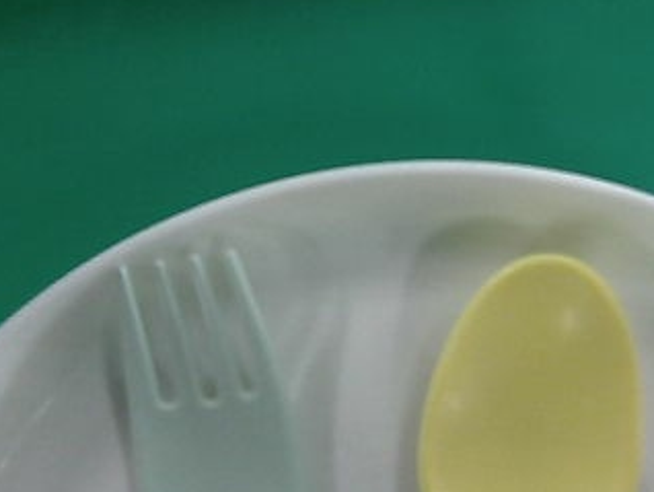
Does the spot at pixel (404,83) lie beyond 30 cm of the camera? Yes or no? no
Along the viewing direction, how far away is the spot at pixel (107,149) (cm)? Its depth is about 16.3 cm.
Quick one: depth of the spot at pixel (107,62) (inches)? The camera is 6.4 in from the spot at pixel (107,62).
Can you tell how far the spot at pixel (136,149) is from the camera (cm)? That's 16.2 cm.
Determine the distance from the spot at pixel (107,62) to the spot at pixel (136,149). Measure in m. Just about 0.015 m.
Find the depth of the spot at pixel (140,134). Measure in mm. Around 162 mm.
